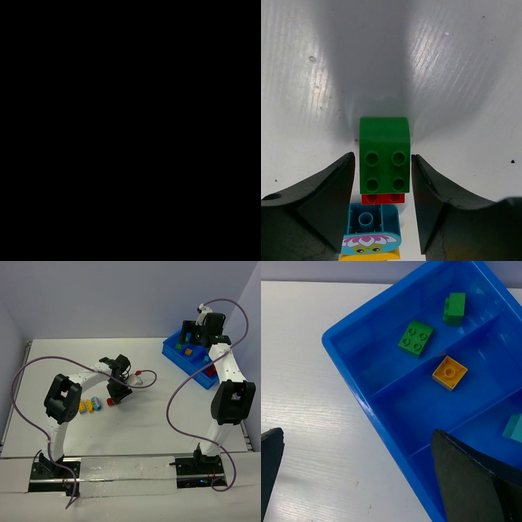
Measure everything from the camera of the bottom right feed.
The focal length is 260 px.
Depth-wise, along the approach, the bin seen at (347,371) lies in front of the fingers by 132 mm.
In this image, the bin seen at (347,371) sits on the gripper's left.
